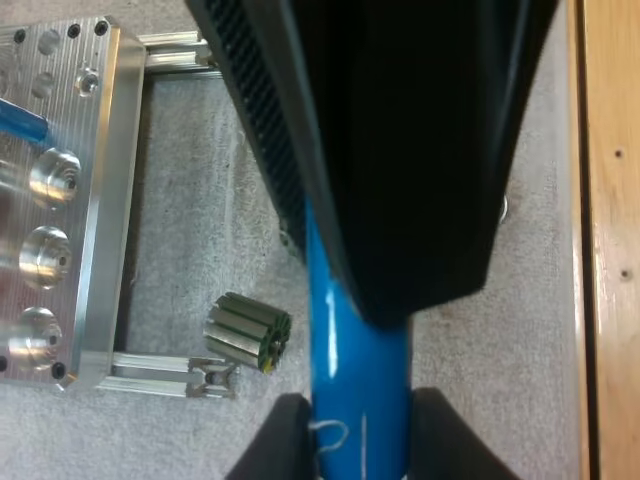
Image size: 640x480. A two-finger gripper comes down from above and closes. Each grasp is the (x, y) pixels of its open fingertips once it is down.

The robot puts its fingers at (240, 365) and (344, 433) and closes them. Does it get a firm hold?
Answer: No

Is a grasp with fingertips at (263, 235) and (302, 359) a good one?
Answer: No

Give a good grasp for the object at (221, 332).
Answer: [[218, 292], [289, 378]]

